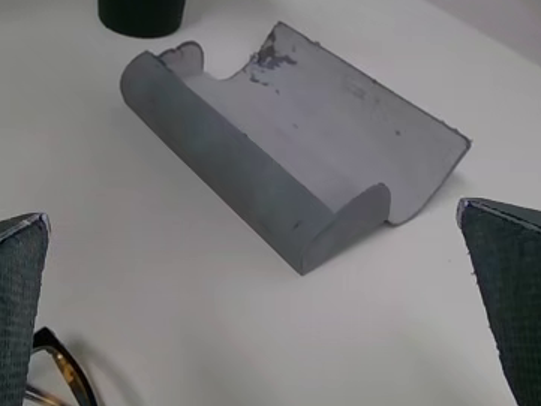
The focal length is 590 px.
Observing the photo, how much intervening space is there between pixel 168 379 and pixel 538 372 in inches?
5.78

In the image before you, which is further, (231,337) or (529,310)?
(231,337)

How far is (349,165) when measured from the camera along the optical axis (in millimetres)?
328

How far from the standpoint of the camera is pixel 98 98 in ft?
1.091

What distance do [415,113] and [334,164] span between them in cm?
4.9

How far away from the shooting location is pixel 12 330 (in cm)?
7.9

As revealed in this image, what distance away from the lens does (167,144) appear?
0.306 m

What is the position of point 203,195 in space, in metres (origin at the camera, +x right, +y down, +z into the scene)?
(-0.033, -0.004, 0.287)

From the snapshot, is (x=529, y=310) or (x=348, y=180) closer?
(x=529, y=310)

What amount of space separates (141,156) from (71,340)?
11.9cm

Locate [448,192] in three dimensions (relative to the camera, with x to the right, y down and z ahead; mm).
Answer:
(93, -6, 326)

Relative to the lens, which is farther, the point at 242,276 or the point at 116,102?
the point at 116,102

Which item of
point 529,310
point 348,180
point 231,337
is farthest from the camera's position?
point 348,180

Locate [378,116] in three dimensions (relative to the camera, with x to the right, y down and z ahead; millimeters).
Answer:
(58, -48, 334)

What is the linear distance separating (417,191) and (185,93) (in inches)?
5.05

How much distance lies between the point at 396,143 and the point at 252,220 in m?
0.103

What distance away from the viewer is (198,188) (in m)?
0.291

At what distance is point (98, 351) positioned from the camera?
20.8 centimetres

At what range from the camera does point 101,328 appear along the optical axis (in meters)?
0.215

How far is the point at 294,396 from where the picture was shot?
21.2cm

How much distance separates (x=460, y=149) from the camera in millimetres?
312

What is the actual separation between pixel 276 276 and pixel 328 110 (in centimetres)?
13.6

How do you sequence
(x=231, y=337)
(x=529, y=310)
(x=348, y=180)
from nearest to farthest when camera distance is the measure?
(x=529, y=310)
(x=231, y=337)
(x=348, y=180)
